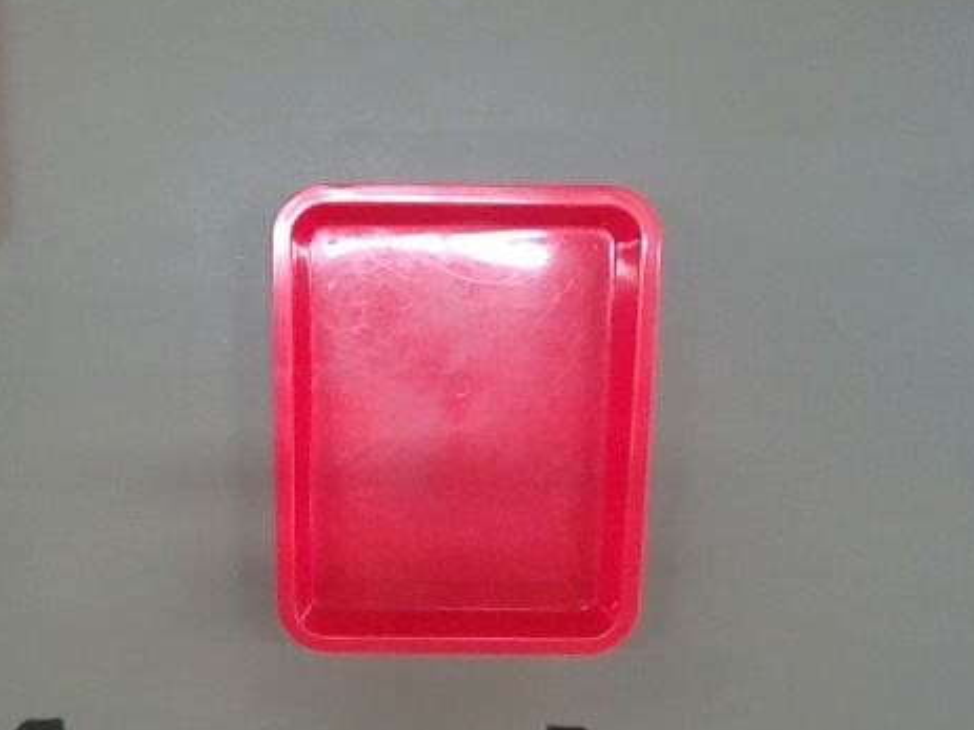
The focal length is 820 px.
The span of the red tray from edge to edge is 26.4 cm.
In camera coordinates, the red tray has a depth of 59.7 cm.
